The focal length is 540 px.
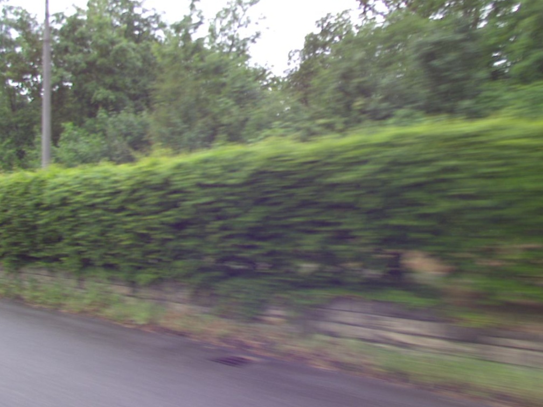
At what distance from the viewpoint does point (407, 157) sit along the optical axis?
18.5 feet

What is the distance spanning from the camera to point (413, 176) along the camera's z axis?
5.57 m

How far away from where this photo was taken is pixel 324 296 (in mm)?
6567

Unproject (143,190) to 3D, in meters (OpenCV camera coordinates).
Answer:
(-2.07, -0.20, 8.59)

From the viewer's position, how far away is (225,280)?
26.0ft

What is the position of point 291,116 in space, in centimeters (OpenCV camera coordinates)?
(66, -296, 1898)

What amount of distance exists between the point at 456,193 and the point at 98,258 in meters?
6.64

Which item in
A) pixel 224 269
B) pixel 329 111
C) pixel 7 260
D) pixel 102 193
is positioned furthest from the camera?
pixel 329 111

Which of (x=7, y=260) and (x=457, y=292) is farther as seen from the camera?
(x=7, y=260)

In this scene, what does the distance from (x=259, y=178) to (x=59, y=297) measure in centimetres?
574

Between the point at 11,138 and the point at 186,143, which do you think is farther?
the point at 11,138

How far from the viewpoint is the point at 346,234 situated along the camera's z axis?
639 cm

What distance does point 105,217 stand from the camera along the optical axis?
9314 mm

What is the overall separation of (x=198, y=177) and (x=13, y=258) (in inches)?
282

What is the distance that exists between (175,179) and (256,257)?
187 cm

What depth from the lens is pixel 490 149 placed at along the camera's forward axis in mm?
5160

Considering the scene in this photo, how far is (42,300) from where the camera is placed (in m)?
10.6

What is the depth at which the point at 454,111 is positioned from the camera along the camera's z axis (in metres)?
14.2

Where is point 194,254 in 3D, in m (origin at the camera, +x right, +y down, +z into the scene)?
(-1.17, 0.76, 8.11)

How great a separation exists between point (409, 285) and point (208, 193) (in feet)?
9.42

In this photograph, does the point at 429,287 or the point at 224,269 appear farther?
the point at 224,269

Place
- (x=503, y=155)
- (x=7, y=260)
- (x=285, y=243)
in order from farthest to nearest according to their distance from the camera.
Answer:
(x=7, y=260) > (x=285, y=243) > (x=503, y=155)

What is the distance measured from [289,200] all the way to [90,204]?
177 inches
